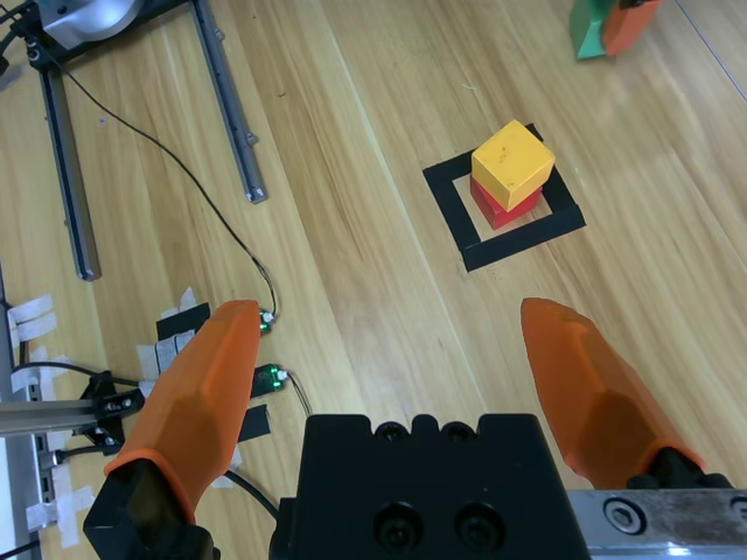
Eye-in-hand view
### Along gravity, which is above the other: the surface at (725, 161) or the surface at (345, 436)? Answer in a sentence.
Of the surface at (725, 161) and the surface at (345, 436), the surface at (345, 436) is higher.

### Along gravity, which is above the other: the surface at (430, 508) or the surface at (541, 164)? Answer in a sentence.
The one that's higher is the surface at (430, 508).

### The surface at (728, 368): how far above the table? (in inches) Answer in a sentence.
Relative to the table, the height of the surface at (728, 368) is 0.0 inches.

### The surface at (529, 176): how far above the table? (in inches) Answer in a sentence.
Relative to the table, the height of the surface at (529, 176) is 3.1 inches.

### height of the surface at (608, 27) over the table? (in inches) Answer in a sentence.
The surface at (608, 27) is 2.0 inches above the table.

